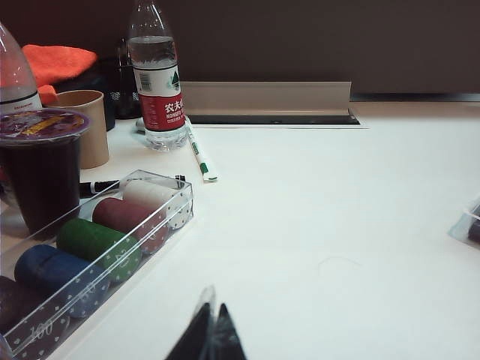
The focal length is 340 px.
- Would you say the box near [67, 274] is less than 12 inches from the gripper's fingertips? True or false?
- True.
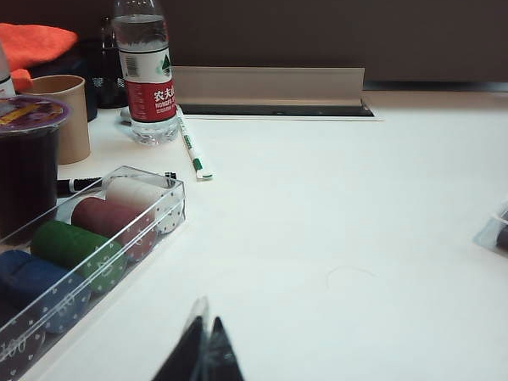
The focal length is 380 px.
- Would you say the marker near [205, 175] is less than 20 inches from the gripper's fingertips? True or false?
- True.
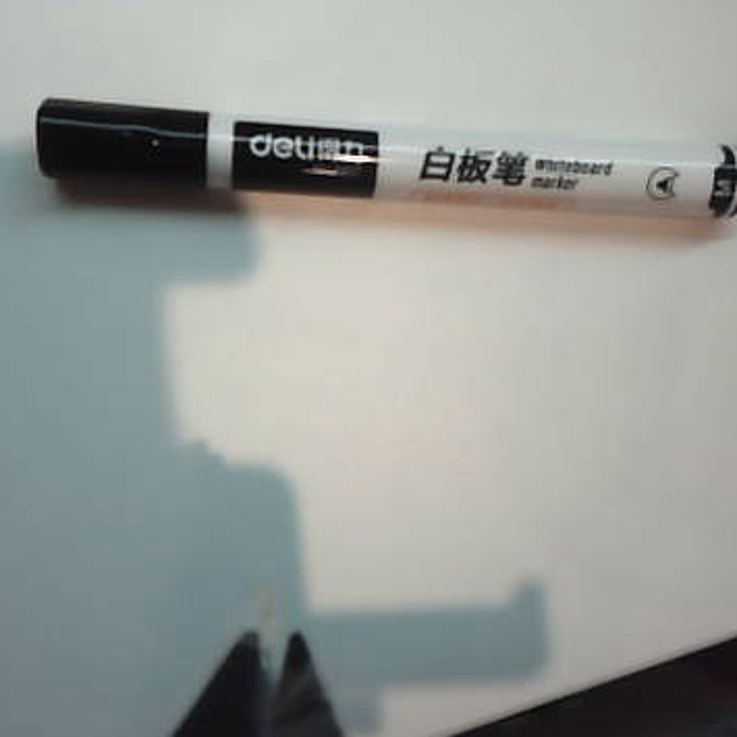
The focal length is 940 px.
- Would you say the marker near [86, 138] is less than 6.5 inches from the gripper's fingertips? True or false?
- True.
